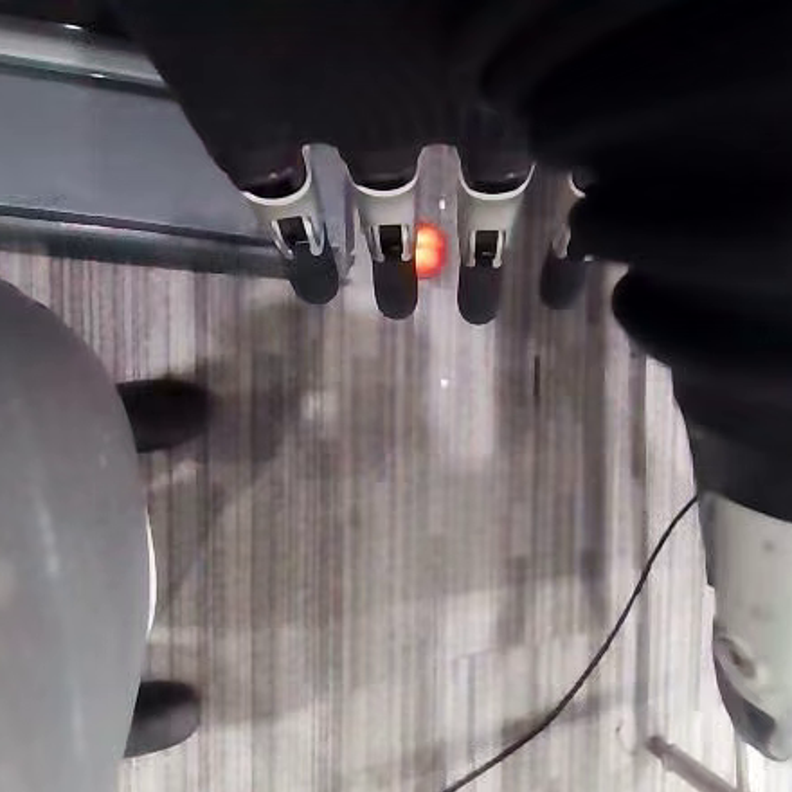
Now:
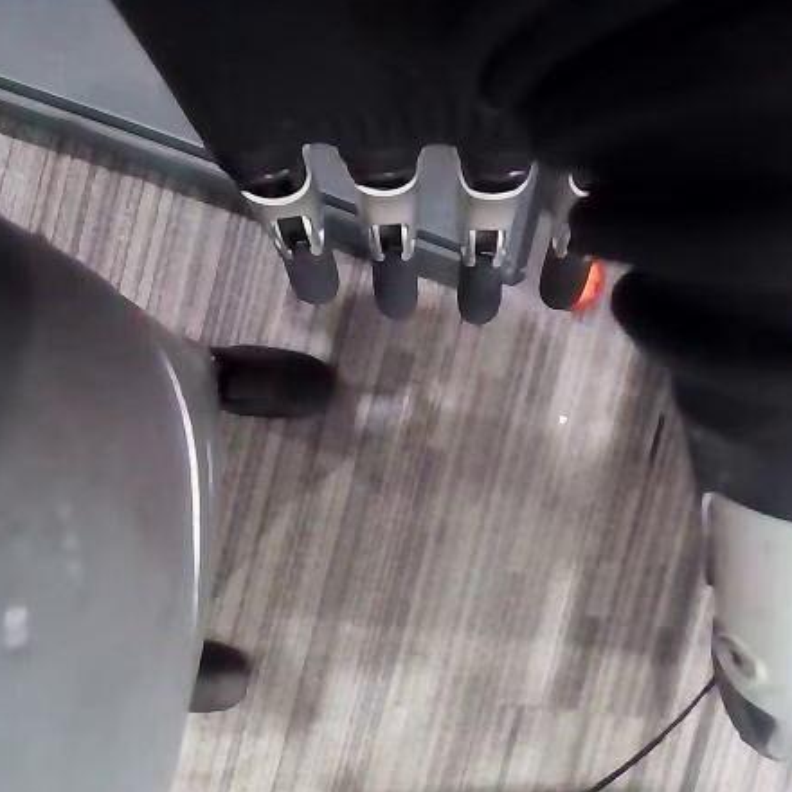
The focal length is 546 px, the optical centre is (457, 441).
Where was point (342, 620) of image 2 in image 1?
[278, 625]
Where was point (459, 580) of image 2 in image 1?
[384, 557]
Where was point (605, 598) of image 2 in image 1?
[525, 537]
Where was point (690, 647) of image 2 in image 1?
[612, 560]
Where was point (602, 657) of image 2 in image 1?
[535, 591]
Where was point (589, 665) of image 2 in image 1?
[526, 600]
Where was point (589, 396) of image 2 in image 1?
[464, 355]
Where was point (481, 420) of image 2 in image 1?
[366, 402]
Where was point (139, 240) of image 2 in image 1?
out of view
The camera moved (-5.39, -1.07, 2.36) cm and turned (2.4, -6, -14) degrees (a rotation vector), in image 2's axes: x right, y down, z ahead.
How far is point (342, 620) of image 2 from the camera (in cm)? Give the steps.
Match in image 1: (278, 625)
Lens distortion: small
With the camera's turn undone = (278, 625) rotated by (-2.4, 6, 14) degrees = (296, 603)
Parallax in x = 296 - 342 = -46 px
Pixels from centre = 296 - 457 = -161 px
Depth = (focal length * move right - pixels from centre * move ahead) / parallax = (546 * (-5.39) - (-161) * 2.36) / (-46) = (-2942.94 - (-379.96)) / (-46) = -2562.98 / (-46) = 55.7 cm
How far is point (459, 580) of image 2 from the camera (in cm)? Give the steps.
Match in image 1: (384, 557)
Lens distortion: small
With the camera's turn undone = (384, 557) rotated by (-2.4, 6, 14) degrees = (412, 565)
Parallax in x = 412 - 459 = -47 px
Pixels from centre = 412 - 457 = -45 px
Depth = (focal length * move right - pixels from centre * move ahead) / parallax = (546 * (-5.39) - (-45) * 2.36) / (-47) = (-2942.94 - (-106.2)) / (-47) = -2836.74 / (-47) = 60.4 cm
